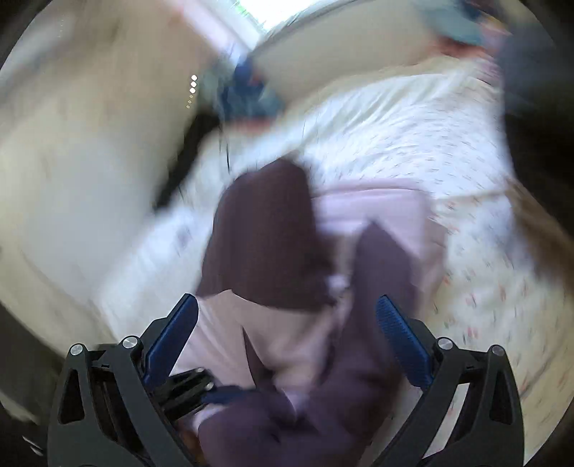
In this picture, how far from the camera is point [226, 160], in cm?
99.4cm

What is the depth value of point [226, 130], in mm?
1078mm

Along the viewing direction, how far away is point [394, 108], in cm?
51.9cm

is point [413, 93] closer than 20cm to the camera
nope

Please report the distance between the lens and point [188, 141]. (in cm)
110.7cm

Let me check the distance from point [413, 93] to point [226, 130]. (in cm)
93.4cm

